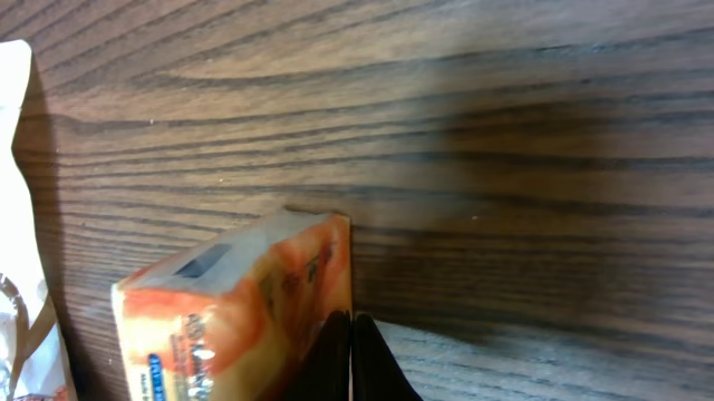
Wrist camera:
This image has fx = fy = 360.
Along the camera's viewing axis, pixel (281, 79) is 10 centimeters out.
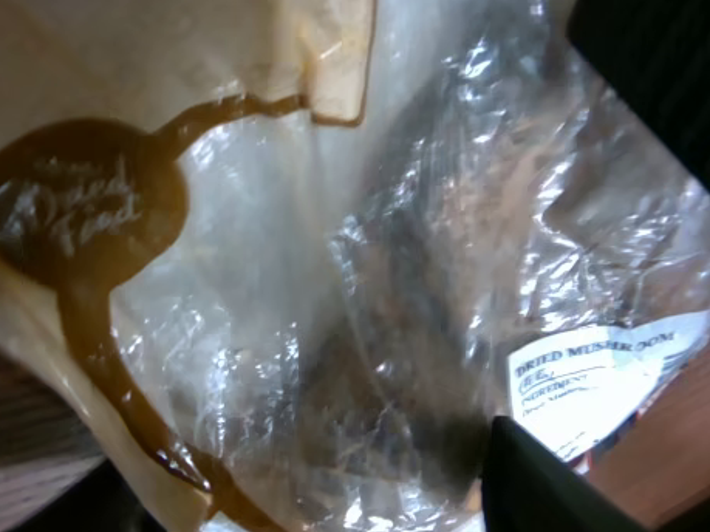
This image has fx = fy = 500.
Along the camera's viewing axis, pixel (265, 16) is 7 centimeters out.
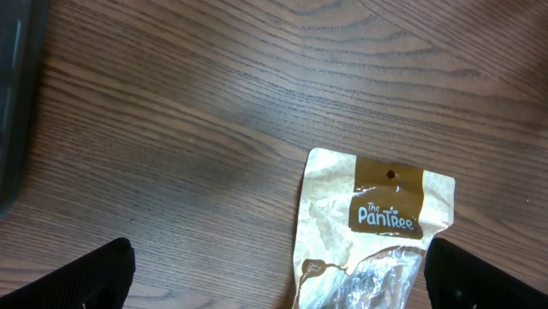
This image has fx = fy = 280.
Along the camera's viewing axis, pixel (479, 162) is 28 centimeters out.
